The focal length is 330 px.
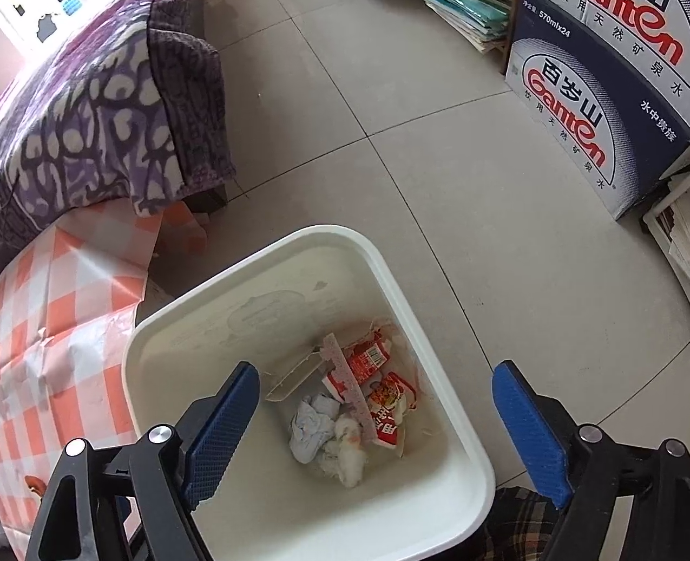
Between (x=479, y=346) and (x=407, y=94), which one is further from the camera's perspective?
(x=407, y=94)

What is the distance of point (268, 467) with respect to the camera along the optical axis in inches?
13.27

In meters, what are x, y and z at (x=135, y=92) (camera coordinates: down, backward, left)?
(-0.214, -0.285, 0.250)

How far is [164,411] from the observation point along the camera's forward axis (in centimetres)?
23.6

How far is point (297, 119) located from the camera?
0.606 metres

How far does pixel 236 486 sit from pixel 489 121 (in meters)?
0.669

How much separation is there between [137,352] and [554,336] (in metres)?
0.503

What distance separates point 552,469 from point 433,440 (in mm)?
331

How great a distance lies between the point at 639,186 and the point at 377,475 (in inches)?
21.41

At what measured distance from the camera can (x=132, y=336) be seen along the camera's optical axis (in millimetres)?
225

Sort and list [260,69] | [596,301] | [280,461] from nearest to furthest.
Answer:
[280,461], [596,301], [260,69]

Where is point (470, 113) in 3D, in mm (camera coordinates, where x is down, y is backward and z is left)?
(-315, -538, -229)

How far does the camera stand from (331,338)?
15.94 inches

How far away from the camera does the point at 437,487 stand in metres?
0.233

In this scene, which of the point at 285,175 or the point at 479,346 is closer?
the point at 479,346

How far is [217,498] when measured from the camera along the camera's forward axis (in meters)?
0.228

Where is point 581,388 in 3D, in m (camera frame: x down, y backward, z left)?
(0.159, -0.376, -0.338)

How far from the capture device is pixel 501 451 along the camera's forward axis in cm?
38.1

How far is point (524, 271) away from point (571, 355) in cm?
14.7

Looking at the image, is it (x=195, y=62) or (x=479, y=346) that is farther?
(x=479, y=346)

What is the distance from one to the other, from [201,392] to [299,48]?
0.798m

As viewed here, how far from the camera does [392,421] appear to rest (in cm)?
37.1

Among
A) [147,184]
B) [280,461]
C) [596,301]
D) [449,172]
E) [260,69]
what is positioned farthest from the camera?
[260,69]
